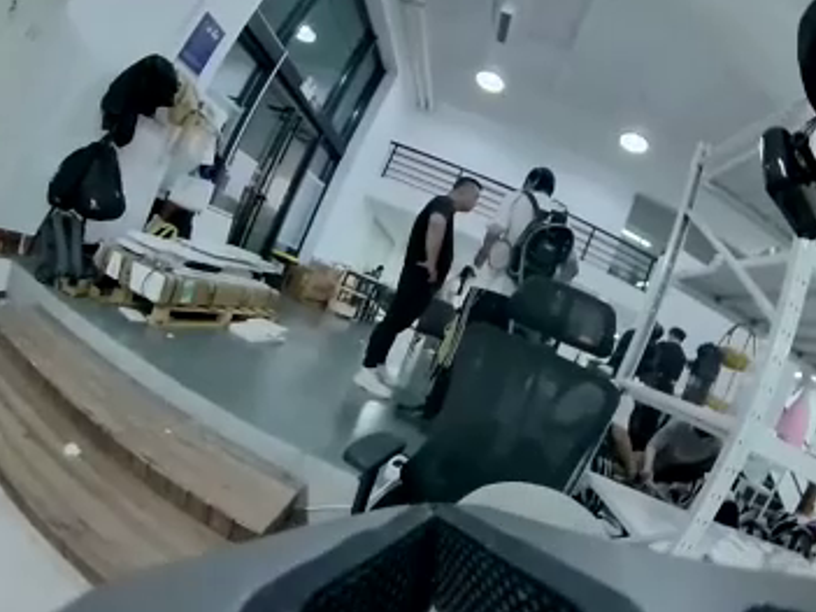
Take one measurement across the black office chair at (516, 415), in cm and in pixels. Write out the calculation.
Actual span ≈ 46.3 cm
Endpoints: (451, 382), (590, 452)
Apparent span = √((590 − 451)² + (452 − 382)²) = 156 px
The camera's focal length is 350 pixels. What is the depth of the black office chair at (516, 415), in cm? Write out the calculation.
Distance from the camera = focal length × actual span / apparent span = 350 × 46.3 / 156 = 103.9 cm
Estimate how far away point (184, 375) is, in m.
1.356
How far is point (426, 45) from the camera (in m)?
4.750
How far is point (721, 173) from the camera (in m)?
0.937
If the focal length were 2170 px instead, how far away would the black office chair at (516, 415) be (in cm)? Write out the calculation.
Distance from the camera = focal length × actual span / apparent span = 2170 × 46.3 / 156 = 644.0 cm
